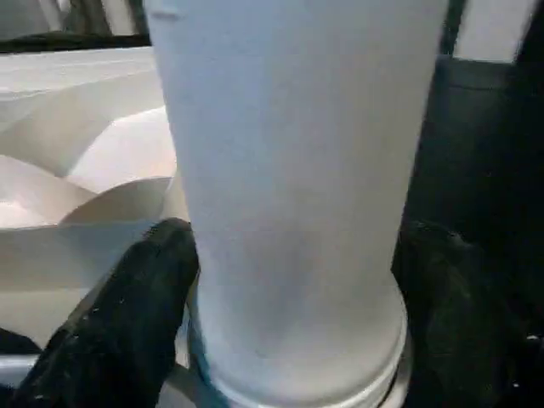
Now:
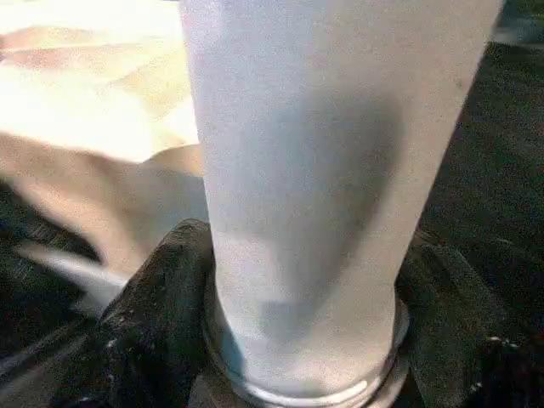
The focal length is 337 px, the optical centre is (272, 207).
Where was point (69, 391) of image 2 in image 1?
on the gripper
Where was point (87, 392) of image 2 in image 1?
on the gripper
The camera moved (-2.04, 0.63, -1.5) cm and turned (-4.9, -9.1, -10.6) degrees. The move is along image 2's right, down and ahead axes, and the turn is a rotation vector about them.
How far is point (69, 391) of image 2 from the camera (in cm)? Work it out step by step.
Match in image 1: it moves with the camera, so can't triangulate
Estimated depth ≈ 5.3 cm
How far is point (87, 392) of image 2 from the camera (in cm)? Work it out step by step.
Match in image 1: it moves with the camera, so can't triangulate
Estimated depth ≈ 5.3 cm
